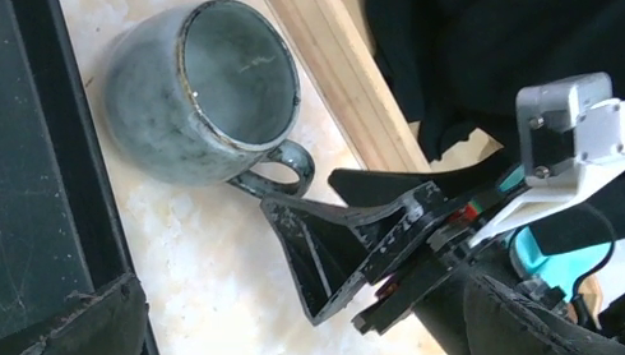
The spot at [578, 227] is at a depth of 390 mm.
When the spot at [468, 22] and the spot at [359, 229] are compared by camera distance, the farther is the spot at [468, 22].
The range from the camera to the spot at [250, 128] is 316 mm.
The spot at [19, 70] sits 286 mm from the camera.
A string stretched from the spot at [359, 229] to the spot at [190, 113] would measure 95 mm.
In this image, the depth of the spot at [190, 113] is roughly 259 mm.
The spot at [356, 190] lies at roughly 348 mm from the camera.
